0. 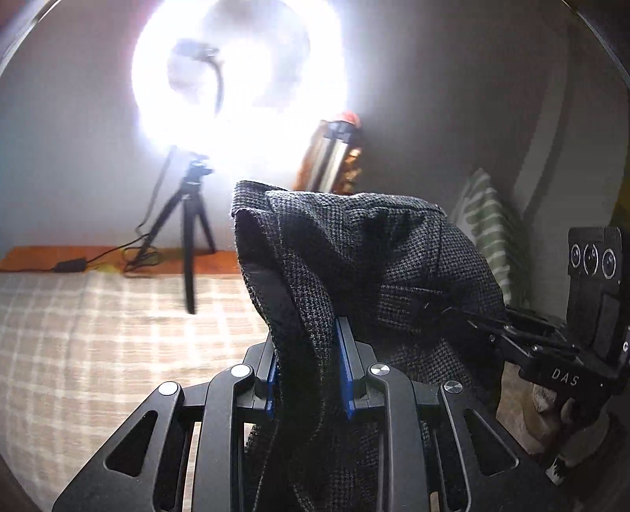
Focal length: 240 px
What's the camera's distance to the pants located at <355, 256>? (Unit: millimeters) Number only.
121
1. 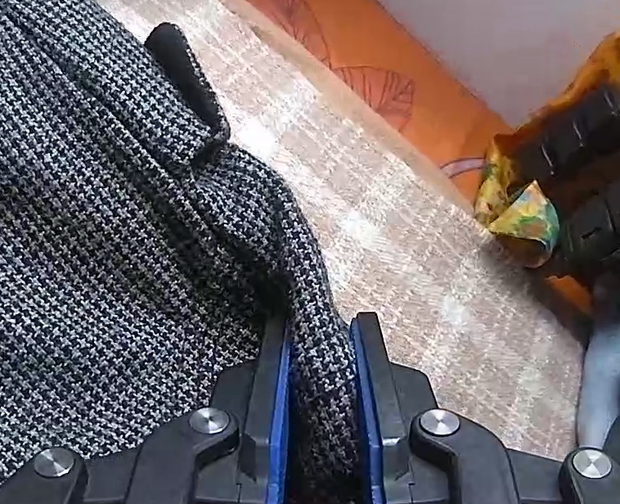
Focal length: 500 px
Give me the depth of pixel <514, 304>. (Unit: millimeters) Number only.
193
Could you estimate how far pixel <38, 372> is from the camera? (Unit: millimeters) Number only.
96
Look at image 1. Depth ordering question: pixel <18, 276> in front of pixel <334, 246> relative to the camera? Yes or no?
yes
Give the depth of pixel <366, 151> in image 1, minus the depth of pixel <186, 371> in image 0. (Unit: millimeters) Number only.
-46
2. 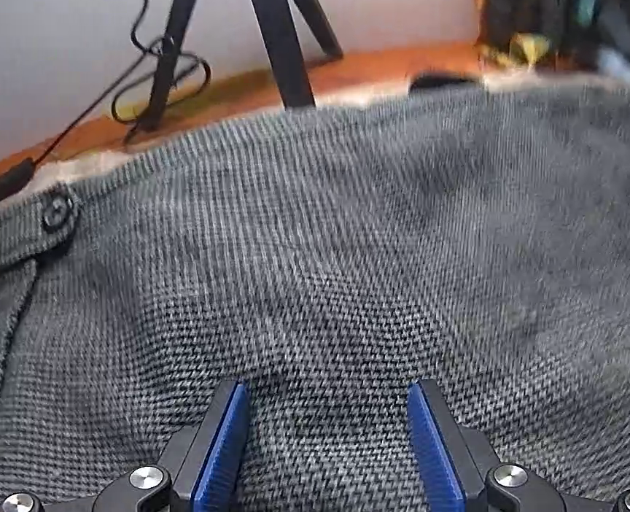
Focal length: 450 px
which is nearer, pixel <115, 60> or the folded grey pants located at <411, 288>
folded grey pants located at <411, 288>
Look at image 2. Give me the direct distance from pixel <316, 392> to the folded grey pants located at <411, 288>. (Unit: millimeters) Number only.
52
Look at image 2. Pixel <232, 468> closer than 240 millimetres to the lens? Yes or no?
yes
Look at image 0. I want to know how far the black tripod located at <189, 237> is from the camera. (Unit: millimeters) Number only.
302
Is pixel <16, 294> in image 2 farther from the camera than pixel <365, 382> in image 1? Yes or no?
yes
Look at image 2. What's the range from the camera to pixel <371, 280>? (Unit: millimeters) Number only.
152
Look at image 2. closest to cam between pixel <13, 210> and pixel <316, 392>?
pixel <316, 392>
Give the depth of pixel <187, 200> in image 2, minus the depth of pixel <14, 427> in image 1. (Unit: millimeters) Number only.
84
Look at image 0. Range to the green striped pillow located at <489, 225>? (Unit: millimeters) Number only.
625
